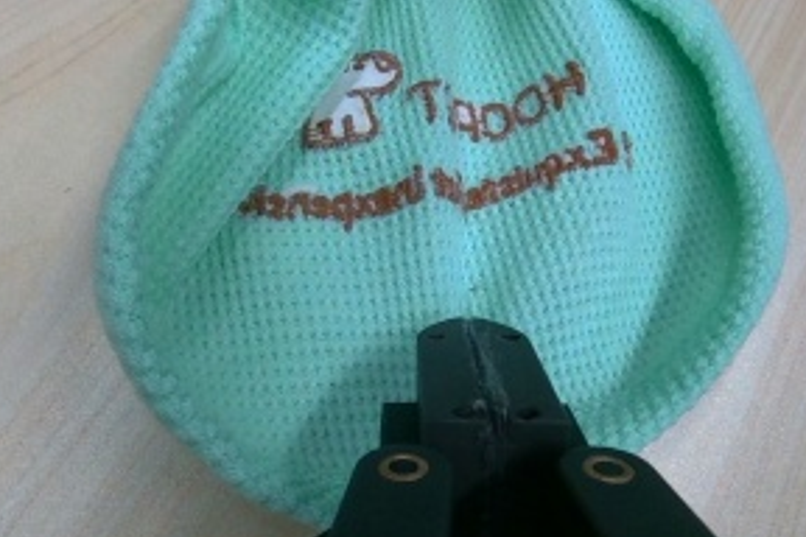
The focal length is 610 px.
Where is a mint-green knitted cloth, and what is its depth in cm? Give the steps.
Location: (407, 163)
Opposite edges: (99, 260), (779, 260)
Span in pixels = 779 - 99 = 680 px
Real span ≈ 11.7 cm
Depth = focal length · real span / span in pixels = 610 · 11.7 / 680 = 10.5 cm
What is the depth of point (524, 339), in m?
0.09
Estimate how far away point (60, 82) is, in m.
0.12
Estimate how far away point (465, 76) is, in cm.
11.2
